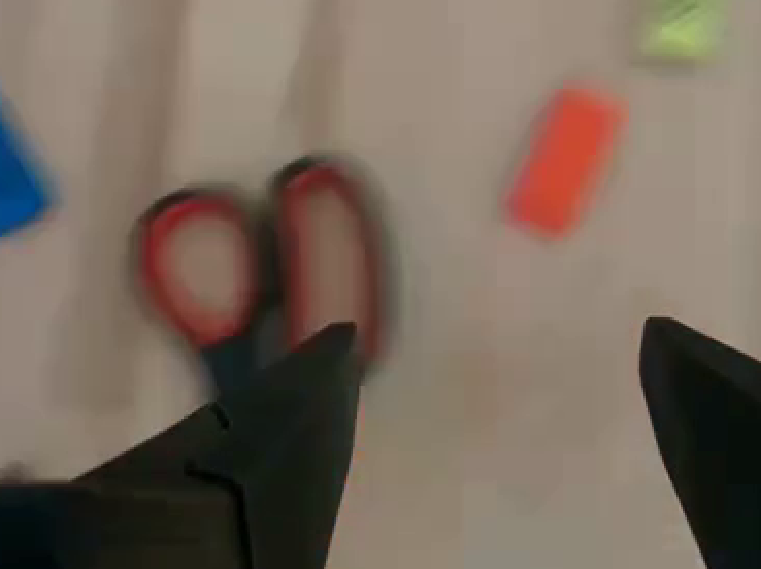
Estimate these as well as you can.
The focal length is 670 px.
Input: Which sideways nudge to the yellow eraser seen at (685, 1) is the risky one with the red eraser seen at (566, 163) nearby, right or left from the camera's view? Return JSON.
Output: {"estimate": "left"}
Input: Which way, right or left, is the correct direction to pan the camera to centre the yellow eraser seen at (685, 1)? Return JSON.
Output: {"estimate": "right"}
